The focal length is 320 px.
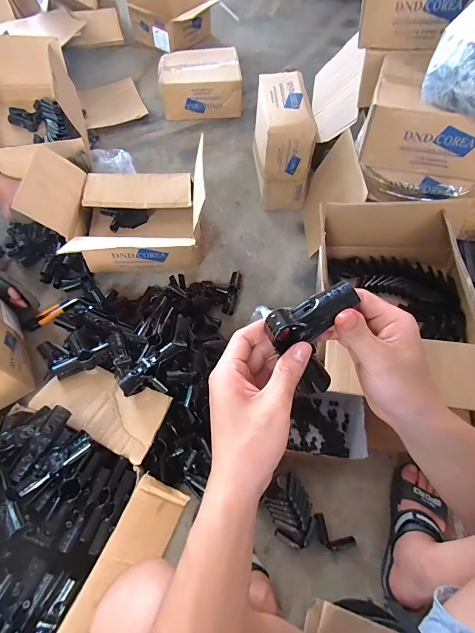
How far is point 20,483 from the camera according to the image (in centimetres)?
54.0

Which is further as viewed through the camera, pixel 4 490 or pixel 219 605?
pixel 4 490

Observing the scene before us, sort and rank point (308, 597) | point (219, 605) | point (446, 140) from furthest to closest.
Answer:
point (446, 140) > point (308, 597) > point (219, 605)

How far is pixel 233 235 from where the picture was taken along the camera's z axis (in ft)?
3.472

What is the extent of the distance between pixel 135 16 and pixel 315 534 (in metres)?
2.368

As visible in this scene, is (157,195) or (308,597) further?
(157,195)

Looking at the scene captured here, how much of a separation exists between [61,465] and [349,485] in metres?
0.578

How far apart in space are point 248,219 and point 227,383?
0.924 metres

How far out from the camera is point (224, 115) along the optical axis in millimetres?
1378

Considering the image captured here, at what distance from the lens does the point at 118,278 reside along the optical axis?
986mm

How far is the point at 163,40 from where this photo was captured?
1661 millimetres

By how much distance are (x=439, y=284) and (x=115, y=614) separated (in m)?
0.814

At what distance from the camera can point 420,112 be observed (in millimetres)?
679

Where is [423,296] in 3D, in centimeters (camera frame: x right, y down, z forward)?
(44.3, -4.8, 75.5)

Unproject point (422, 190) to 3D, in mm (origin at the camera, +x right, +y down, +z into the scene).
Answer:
(476, -326, 816)

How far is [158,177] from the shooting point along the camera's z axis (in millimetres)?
997

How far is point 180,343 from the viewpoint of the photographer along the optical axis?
2.261 ft

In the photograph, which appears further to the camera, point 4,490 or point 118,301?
point 118,301

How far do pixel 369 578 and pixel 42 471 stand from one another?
64.6 centimetres

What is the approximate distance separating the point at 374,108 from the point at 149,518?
0.980m

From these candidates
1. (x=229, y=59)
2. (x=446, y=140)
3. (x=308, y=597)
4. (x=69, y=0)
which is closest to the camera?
(x=308, y=597)

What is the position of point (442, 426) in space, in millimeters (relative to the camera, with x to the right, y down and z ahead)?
(172, 92, 266)

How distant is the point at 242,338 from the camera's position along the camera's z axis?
282 mm
